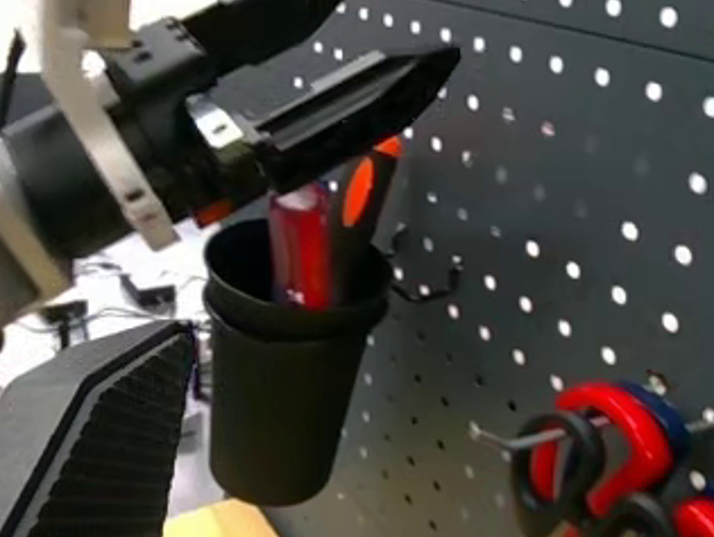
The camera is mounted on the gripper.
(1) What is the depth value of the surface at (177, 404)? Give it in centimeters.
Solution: 10.0 cm.
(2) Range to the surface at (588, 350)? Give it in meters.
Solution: It's roughly 0.307 m from the lens.
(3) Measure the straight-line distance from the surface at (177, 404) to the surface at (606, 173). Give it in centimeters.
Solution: Around 21.6 cm.
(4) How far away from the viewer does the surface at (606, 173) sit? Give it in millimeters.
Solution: 285 mm or so.
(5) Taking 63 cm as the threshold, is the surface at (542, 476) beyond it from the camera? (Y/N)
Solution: N
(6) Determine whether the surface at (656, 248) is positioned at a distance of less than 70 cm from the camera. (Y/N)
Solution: Y
